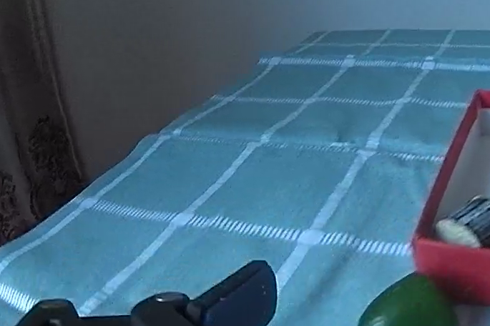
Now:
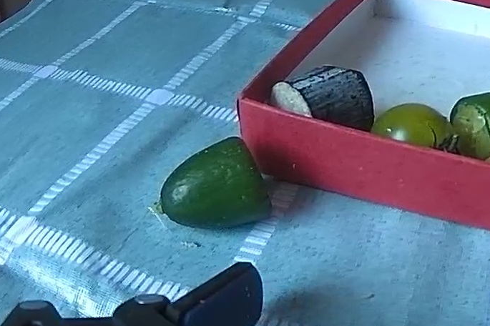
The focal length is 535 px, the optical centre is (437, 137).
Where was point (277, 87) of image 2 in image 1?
[442, 224]
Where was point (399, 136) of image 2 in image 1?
out of view
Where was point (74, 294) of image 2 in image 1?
out of view
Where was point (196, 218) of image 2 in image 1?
out of view
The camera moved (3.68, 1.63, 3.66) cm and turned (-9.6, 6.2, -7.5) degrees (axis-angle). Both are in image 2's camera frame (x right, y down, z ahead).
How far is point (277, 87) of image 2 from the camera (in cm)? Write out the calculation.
Match in image 1: (442, 224)
Lens distortion: too large to triangulate
Depth by eye ≈ 20.3 cm
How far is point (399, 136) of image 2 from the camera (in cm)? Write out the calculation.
Match in image 1: out of view, so can't triangulate
Depth by eye ≈ 19.1 cm
